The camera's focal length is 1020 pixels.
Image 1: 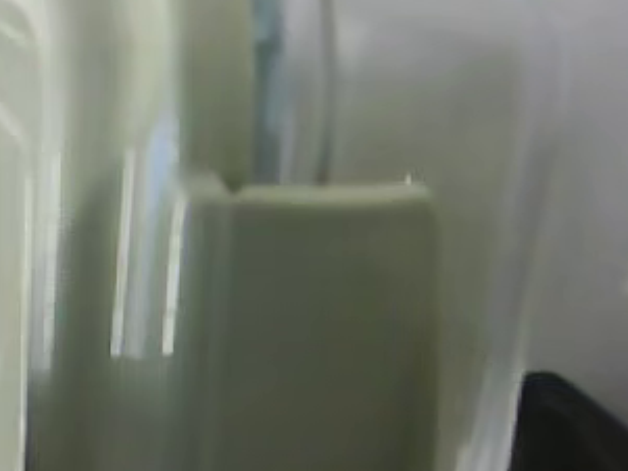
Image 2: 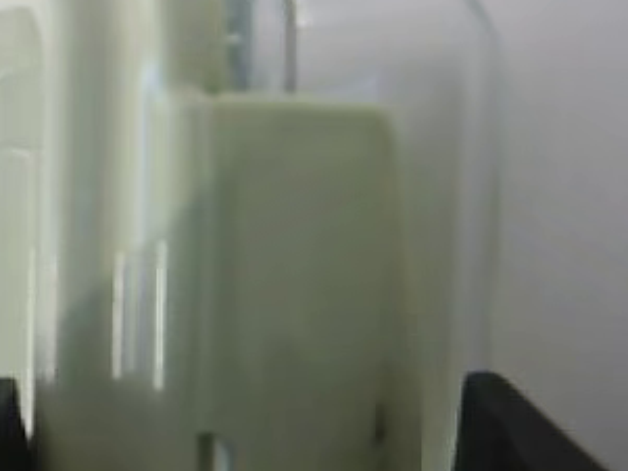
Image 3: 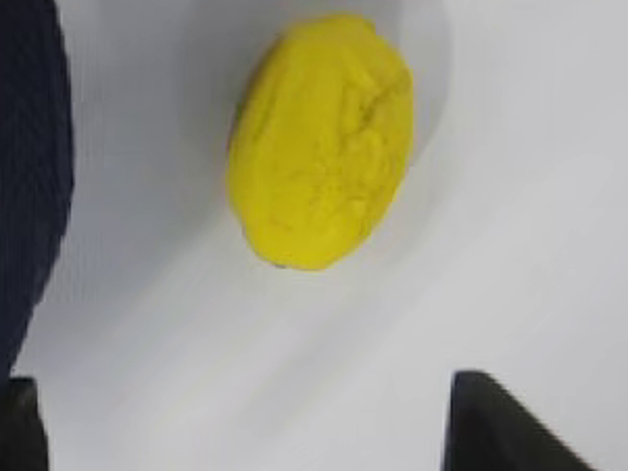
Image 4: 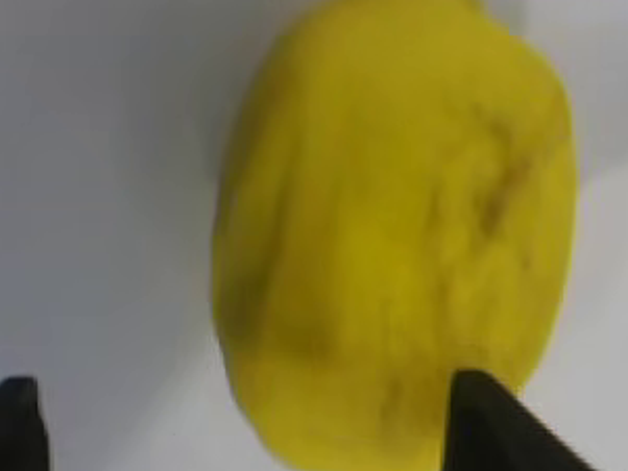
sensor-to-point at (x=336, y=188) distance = 5 in
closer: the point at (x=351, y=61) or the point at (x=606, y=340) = the point at (x=351, y=61)
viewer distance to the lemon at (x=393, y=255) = 5 in
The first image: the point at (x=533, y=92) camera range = 5 in
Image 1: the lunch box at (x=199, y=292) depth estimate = 3 in
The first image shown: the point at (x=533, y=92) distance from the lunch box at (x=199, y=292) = 2 in
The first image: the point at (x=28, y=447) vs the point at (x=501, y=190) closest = the point at (x=28, y=447)
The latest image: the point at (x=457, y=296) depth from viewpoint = 5 in
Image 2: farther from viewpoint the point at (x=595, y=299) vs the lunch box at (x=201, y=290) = the point at (x=595, y=299)
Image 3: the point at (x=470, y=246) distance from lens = 13 in
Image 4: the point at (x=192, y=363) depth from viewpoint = 7 in
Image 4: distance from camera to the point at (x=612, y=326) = 7 in
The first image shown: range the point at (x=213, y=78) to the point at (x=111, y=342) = 1 in
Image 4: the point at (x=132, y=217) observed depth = 6 in
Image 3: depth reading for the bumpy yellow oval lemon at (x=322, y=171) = 11 in
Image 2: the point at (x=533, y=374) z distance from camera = 5 in
